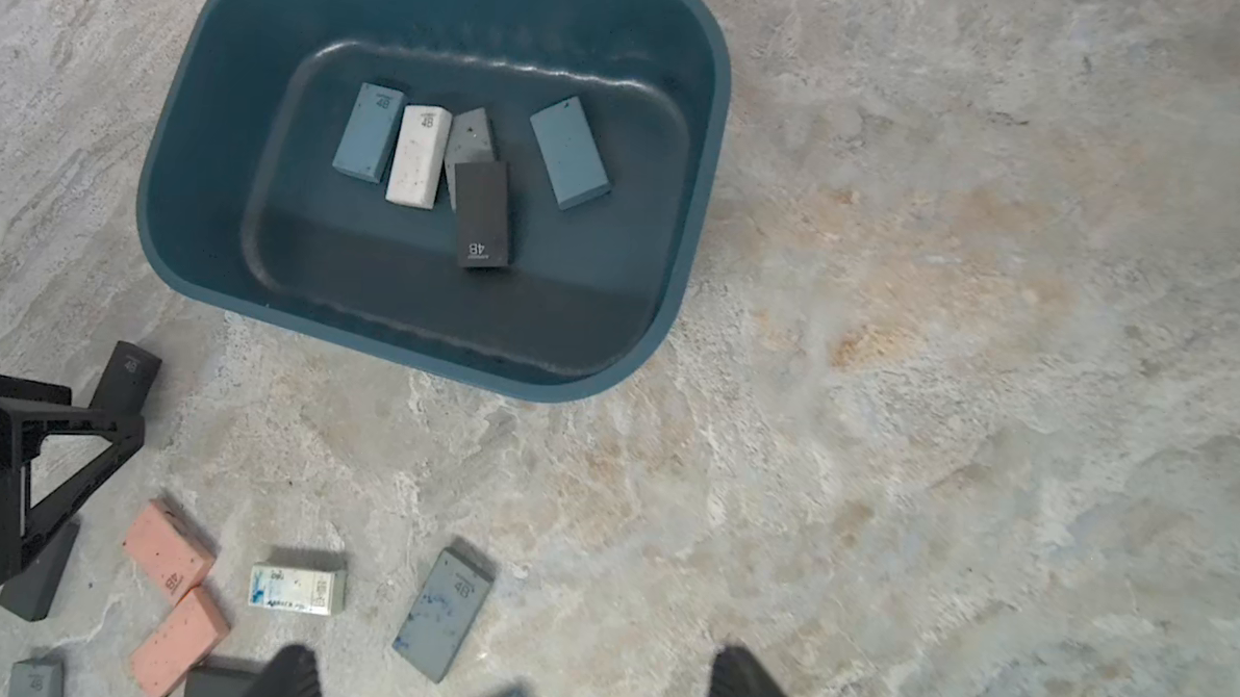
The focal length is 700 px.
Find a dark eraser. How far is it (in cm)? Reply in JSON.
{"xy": [483, 176], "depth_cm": 31.6}
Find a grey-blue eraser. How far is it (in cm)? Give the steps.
Position in the image: (559, 124)
Opposite edges: (552, 105), (586, 201)
Apparent size = sqrt((586 - 552)**2 + (201 - 105)**2) = 102 px
Actual size ~ 4.7 cm
Depth = focal length * actual size / apparent size = 700 * 4.7 / 102 = 32.3 cm
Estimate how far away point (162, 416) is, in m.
0.361
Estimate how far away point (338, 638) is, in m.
0.313
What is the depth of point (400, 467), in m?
0.323
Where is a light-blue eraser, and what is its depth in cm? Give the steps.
Position in the image: (379, 102)
Opposite edges: (355, 177), (384, 87)
Apparent size = sqrt((384 - 355)**2 + (177 - 87)**2) = 95 px
Actual size ~ 4.5 cm
Depth = focal length * actual size / apparent size = 700 * 4.5 / 95 = 33.2 cm
